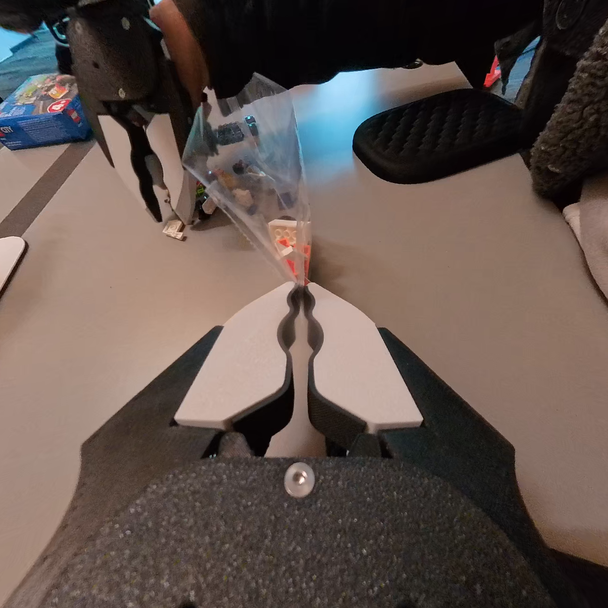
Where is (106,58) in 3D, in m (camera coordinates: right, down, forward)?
(-0.148, -0.184, 0.191)

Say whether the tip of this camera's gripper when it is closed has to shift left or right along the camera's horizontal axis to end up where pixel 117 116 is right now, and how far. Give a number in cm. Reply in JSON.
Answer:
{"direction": "left", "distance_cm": 15.8}

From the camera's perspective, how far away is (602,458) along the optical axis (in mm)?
136

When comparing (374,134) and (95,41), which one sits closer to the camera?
(95,41)

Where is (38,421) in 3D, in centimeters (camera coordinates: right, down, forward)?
(-19.0, 8.4, 18.2)

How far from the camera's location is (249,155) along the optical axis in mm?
111

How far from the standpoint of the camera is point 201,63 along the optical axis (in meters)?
0.23

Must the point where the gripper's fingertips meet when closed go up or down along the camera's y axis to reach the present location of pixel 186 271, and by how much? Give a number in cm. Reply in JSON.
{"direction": "up", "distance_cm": 2.2}

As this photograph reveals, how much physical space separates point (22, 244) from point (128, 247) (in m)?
0.13

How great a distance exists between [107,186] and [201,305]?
258mm

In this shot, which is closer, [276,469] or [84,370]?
[276,469]

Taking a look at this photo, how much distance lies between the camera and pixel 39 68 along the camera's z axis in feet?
10.59

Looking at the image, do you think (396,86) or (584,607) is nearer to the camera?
(584,607)

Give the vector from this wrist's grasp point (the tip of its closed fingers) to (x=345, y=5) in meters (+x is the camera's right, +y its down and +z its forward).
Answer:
(0.039, -0.264, 0.090)

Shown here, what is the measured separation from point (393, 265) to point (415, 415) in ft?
0.56

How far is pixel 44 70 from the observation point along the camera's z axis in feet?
10.35

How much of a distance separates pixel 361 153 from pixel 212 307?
0.24 metres

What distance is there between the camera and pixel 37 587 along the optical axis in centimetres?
4.0

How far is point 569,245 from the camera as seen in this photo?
206 mm

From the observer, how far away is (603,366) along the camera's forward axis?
0.16m

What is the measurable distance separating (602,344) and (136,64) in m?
0.38

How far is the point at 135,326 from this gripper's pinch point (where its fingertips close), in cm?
16.2

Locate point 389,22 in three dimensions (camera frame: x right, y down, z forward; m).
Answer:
(0.084, -0.275, 0.250)

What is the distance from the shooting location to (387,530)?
43 millimetres

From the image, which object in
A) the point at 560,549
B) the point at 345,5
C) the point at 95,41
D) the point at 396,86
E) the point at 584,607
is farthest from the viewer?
the point at 396,86

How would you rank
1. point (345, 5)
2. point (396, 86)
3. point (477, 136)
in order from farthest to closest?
point (396, 86) → point (477, 136) → point (345, 5)

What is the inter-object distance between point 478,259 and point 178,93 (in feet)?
0.89
